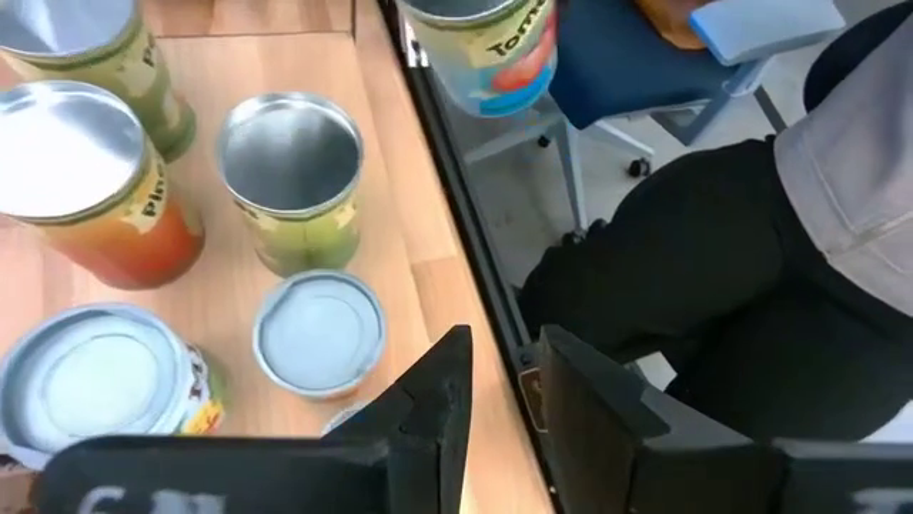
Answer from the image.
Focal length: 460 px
> For the TCP to reach the silver-topped can at 290,140, what translation is needed in the TCP frame? No need to be exact.
Getting the fingertips onto the silver-topped can at 290,140 requires moving 0.09 meters to the left, 0.04 meters up and 0.13 meters forward.
> how much do we shift the wrist sideways to center the fingers on the yellow-sided can at 77,40
No need to be exact.
For the fingers to line up with the yellow-sided can at 77,40, the hand should shift 0.19 meters to the left.
> Which direction and how far sideways to align the fingertips with the white-topped can at 103,376? No need to be exact.
To be in line with the white-topped can at 103,376, the fingertips should slide 0.16 meters to the left.
> Robot self-check: advance 0.12 meters in gripper direction; still short of the white-topped can at 103,376?
no
